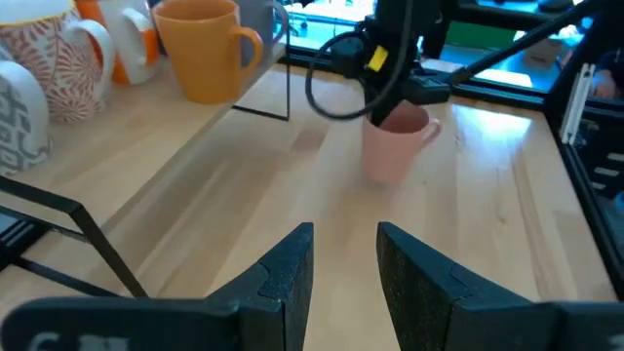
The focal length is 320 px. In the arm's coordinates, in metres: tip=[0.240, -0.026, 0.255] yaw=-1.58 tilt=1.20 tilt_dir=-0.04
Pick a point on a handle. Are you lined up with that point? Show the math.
Handle: pixel (148, 58)
Spot straight below the gripper: below the picture
Gap right in the picture: about -0.202 m
Gap up in the picture: about 0.299 m
Picture right, in the arm's axes = (cos(yaw), sin(yaw)) = (cos(-1.58), sin(-1.58)) = (-0.009, -1.000)
Picture up, in the arm's axes = (-sin(yaw), cos(yaw)) = (1.000, -0.009)
Move = gap right * picture right + gap up * picture up = -0.202 * (-0.009, -1.000) + 0.299 * (1.000, -0.009) = (0.301, 0.199) m
Goal = tip + move = (0.240, -0.026) + (0.301, 0.199) = (0.541, 0.173) m
Distance to move = sqrt(0.301^2 + 0.199^2) = 0.361 m
Lined up (within 0.02 m)? 0.361 >= 0.02, so no
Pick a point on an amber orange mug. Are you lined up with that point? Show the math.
Amber orange mug: pixel (202, 32)
Spot straight below the gripper: below the picture
Gap right in the picture: about -0.123 m
Gap up in the picture: about 0.264 m
Picture right, in the arm's axes = (cos(yaw), sin(yaw)) = (cos(-1.58), sin(-1.58)) = (-0.009, -1.000)
Picture up, in the arm's axes = (-sin(yaw), cos(yaw)) = (1.000, -0.009)
Move = gap right * picture right + gap up * picture up = -0.123 * (-0.009, -1.000) + 0.264 * (1.000, -0.009) = (0.265, 0.121) m
Goal = tip + move = (0.240, -0.026) + (0.265, 0.121) = (0.505, 0.095) m
Distance to move = sqrt(0.265^2 + 0.121^2) = 0.291 m
Lined up (within 0.02 m)? 0.291 >= 0.02, so no
